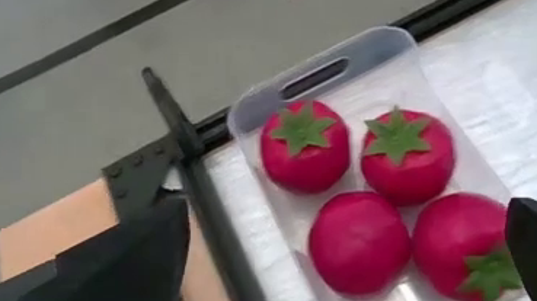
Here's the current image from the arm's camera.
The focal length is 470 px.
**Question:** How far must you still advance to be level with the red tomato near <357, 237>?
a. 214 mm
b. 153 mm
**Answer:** b

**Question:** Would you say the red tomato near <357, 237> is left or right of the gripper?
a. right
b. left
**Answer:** a

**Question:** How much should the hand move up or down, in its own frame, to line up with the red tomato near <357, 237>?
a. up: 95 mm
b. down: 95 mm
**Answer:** b

